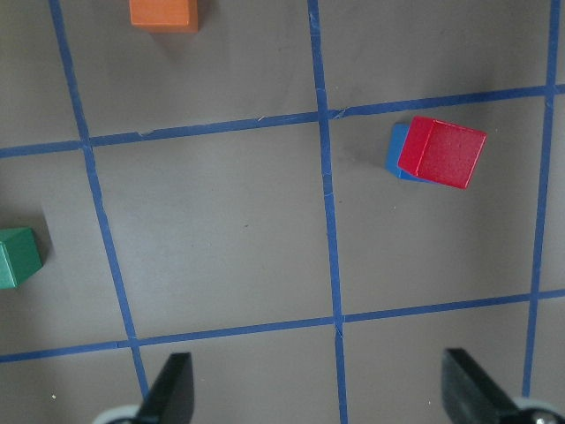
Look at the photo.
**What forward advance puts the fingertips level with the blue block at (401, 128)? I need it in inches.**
10.2

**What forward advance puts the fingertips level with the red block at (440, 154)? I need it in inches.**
7.6

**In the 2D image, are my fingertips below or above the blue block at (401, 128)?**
below

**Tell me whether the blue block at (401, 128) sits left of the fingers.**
no

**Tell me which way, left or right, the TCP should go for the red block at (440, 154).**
right

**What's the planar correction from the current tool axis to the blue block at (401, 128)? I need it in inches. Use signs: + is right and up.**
(4.0, 4.4)

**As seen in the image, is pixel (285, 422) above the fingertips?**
no

